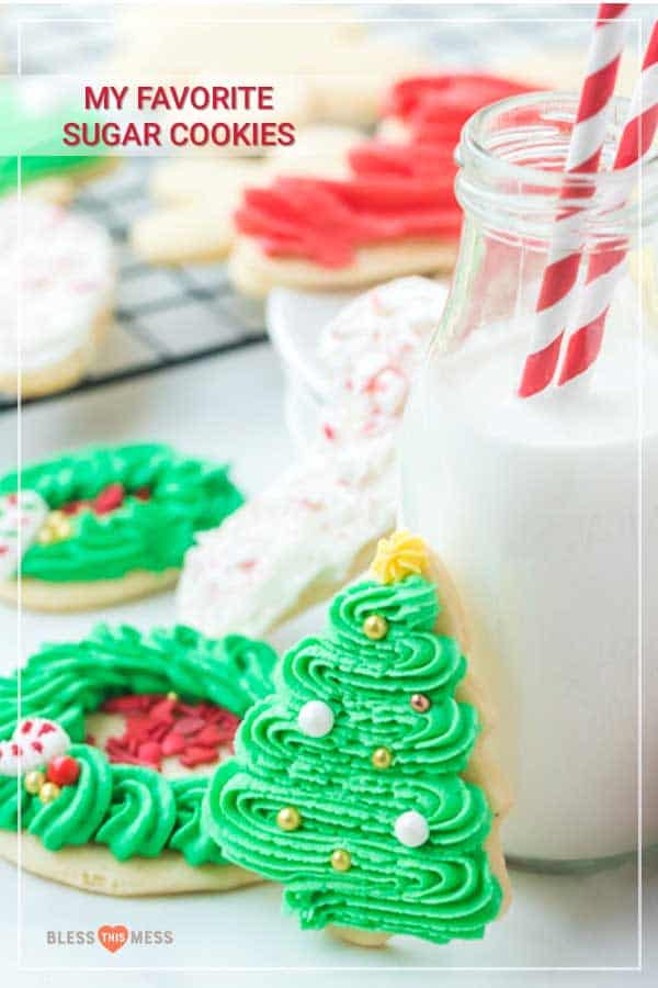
Q1. How much is the width of the yellow frosting star near 399,557?
A1. 14 millimeters

Q2. How wide is the christmas tree cookie near 372,766, for grasping purposes?
A2. 65 millimeters

Q3. How long is it, the christmas tree cookie near 372,766?
A3. 94 millimeters

Q4. What's the camera's distance to the christmas tree cookie near 372,766?
A4. 564 millimeters

